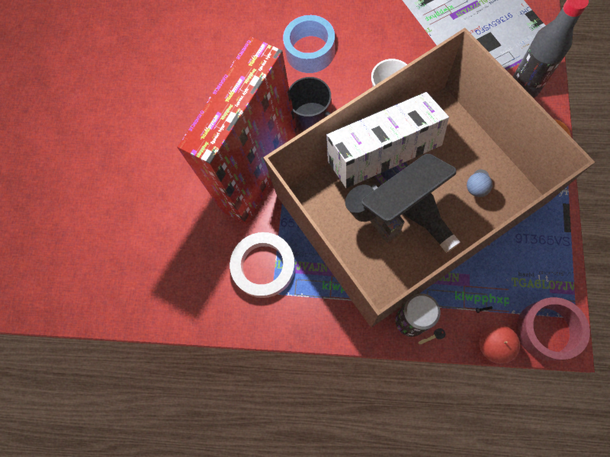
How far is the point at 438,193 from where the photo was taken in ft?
3.06

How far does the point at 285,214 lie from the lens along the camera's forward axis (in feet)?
3.10

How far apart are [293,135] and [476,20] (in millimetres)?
461

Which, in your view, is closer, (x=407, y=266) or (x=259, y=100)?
(x=259, y=100)

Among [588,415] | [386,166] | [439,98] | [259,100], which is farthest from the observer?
[588,415]

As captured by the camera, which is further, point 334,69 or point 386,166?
point 334,69

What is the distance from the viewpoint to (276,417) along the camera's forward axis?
65.51 inches

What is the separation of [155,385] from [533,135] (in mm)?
1429

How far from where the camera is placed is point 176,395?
1706 mm

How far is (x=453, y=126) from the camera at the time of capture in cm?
97.0

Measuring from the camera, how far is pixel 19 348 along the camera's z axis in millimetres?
1790

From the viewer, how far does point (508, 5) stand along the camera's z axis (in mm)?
1044

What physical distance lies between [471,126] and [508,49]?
194 mm

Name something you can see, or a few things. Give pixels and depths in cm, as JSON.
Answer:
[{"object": "mug", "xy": [309, 102], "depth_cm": 100.3}, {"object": "box", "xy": [386, 139], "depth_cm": 81.5}]

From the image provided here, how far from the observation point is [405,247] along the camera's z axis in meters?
0.91

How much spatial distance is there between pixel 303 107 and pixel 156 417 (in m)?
1.21

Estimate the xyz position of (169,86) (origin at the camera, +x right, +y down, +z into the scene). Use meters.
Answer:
(-0.279, -0.293, 1.044)

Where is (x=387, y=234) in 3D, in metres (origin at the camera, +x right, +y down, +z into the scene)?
(0.143, 0.010, 0.874)
